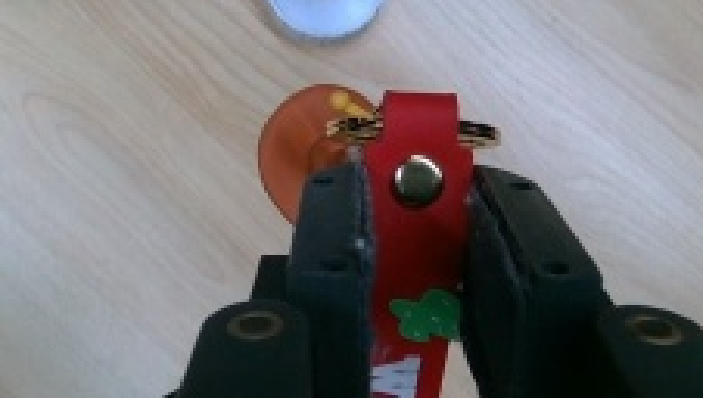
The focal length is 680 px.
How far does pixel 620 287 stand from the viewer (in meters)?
0.343

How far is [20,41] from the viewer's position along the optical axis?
1.034 ft

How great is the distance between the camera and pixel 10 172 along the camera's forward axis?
1.032 feet

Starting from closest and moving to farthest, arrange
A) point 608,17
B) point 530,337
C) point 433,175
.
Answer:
point 530,337
point 433,175
point 608,17

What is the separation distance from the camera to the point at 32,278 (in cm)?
31.5

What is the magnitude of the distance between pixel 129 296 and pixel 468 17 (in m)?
0.212

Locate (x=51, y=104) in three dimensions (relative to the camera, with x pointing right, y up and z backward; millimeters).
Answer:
(-140, 44, -316)

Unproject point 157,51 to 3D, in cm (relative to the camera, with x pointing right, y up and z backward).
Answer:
(-9.2, 7.0, -32.0)

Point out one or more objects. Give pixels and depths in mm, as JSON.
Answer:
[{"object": "red keychain strap", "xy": [418, 278], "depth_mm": 100}]

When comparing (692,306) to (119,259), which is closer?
(119,259)

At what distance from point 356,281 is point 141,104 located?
0.877 feet

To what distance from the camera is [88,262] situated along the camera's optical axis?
1.040 ft

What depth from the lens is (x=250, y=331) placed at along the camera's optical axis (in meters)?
0.073

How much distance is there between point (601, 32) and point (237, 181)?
197 mm

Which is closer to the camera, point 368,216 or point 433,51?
point 368,216

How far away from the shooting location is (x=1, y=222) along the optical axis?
314 mm

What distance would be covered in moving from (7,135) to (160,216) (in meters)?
0.079

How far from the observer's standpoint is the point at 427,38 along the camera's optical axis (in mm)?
332
